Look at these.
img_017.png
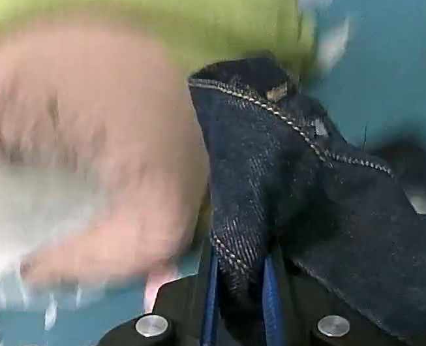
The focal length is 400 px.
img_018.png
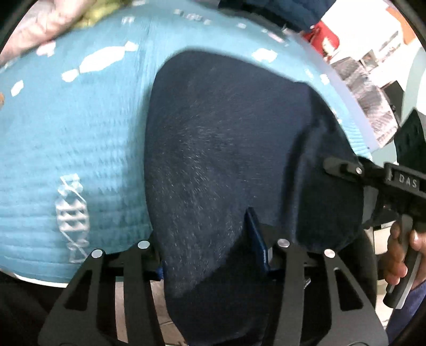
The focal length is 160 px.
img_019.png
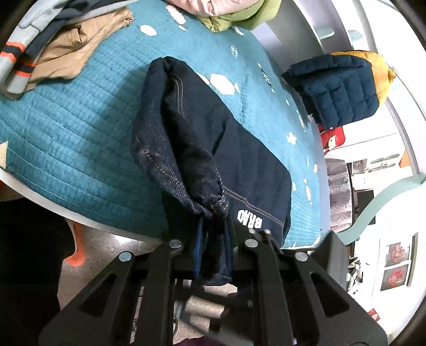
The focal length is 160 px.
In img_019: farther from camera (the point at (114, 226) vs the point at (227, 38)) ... point at (227, 38)
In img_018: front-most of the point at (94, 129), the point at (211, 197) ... point at (211, 197)
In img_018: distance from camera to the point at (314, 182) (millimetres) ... 149
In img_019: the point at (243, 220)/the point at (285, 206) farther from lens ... point at (285, 206)
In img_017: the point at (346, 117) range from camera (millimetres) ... 569
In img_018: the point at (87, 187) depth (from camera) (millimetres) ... 107
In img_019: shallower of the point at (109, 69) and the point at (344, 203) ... point at (109, 69)
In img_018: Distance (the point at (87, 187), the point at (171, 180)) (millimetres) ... 79
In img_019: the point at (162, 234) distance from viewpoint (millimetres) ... 203
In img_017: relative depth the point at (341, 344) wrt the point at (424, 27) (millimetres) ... -500
